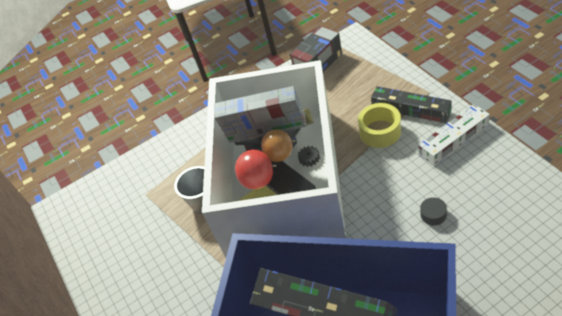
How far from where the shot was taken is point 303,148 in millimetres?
1402

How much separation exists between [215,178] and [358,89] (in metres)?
0.493

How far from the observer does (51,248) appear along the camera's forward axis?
4.554 ft

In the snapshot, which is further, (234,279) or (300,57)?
(300,57)

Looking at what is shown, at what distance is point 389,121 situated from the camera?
1430 millimetres

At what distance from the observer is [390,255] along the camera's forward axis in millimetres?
1046

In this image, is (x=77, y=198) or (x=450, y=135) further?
(x=77, y=198)

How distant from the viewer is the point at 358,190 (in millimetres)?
1324

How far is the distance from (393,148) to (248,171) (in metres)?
0.380

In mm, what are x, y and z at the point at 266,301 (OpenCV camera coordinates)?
(-22, 225, 941)

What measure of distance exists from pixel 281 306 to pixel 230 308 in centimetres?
16.5

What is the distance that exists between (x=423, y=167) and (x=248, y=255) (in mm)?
459

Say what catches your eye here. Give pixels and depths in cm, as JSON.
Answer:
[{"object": "cylinder", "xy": [433, 211], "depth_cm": 122.0}, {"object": "box", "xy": [414, 104], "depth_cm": 140.2}]

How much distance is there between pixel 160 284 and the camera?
1268 mm

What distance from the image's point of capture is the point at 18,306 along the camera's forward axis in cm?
90.3

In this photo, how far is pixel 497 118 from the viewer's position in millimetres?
2564

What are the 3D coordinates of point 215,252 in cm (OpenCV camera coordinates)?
(-14.1, 20.4, 128.9)

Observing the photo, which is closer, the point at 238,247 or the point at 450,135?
the point at 238,247
